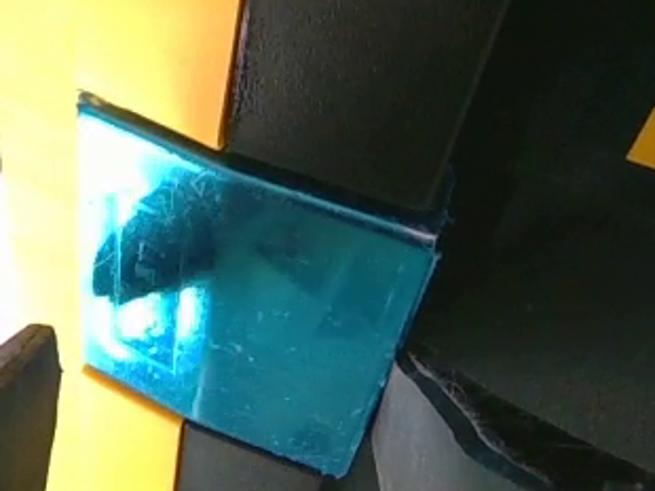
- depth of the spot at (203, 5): 11 cm
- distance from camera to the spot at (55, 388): 14 cm
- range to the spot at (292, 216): 12 cm
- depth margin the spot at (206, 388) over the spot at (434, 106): 4 cm
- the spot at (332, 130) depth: 11 cm
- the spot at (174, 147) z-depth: 12 cm
